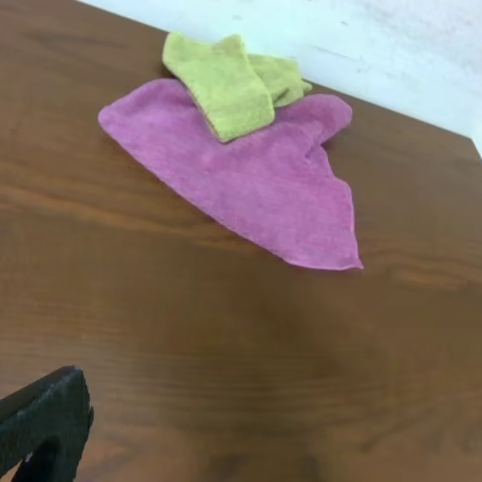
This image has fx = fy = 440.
- can u tell if the green cloth at pixel (240,85) is left or right of gripper
- left
- Compute the lateral displacement of the purple cloth at pixel (259,181) from the center of the fingertips. No need to be exact.
- left 39 millimetres
- Identify whether the end effector should move up or down in the wrist image to point at the green cloth at pixel (240,85).
- up
- gripper pushed 200 millimetres where it points... still short of the purple cloth at pixel (259,181)?
- yep
